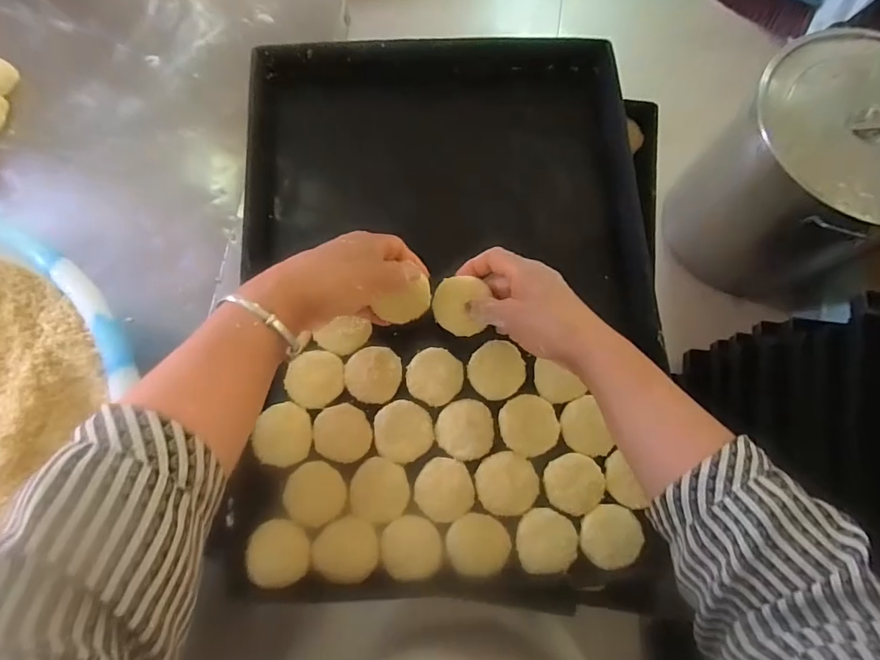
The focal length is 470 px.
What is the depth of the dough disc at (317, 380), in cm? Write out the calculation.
Edge pixels: (283, 380), (344, 380)
Real span ≈ 6.0 cm
Span in pixels = 344 - 283 = 61 px
Depth = focal length * real span / span in pixels = 470 * 6.0 / 61 = 46.2 cm
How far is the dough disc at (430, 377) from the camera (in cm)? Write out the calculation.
Edge pixels: (434, 347), (434, 407)
Real span ≈ 6.0 cm
Span in pixels = 407 - 347 = 60 px
Depth = focal length * real span / span in pixels = 470 * 6.0 / 60 = 47.0 cm
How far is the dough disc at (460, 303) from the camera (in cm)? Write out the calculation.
Edge pixels: (461, 275), (461, 337)
Real span ≈ 5.9 cm
Span in pixels = 337 - 275 = 62 px
Depth = focal length * real span / span in pixels = 470 * 5.9 / 62 = 44.7 cm
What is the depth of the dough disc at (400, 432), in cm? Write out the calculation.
Edge pixels: (403, 399), (403, 464)
Real span ≈ 6.3 cm
Span in pixels = 464 - 399 = 65 px
Depth = focal length * real span / span in pixels = 470 * 6.3 / 65 = 45.6 cm
